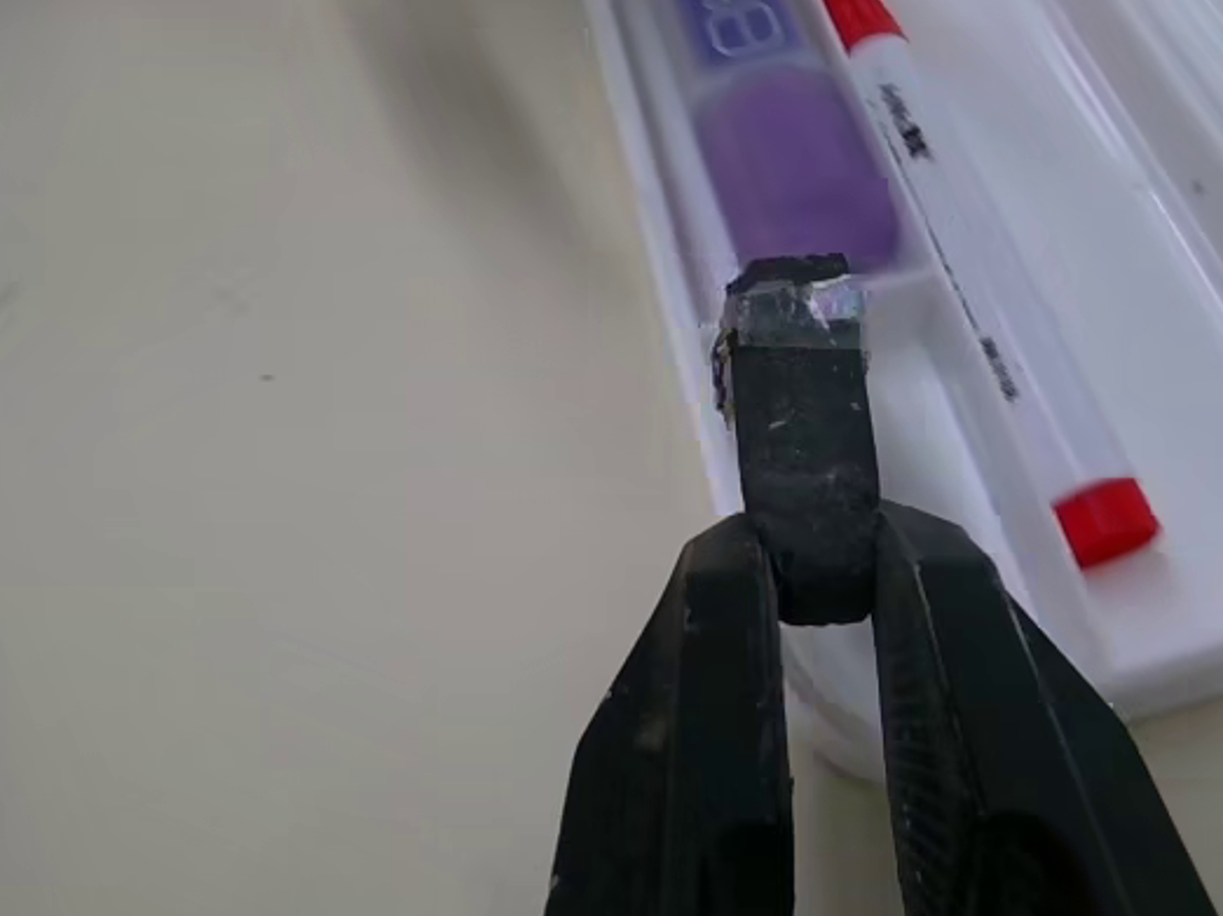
Q: How wide does the small black block seen at 809,429 measure, in mm? Leave out the unit.
A: 14
Q: what length is the small black block seen at 809,429
[mm] Leave out the unit.
A: 42
Q: Tell me: the small black block seen at 809,429 or the highlighter seen at 786,139, which is nearer the camera?
A: small black block
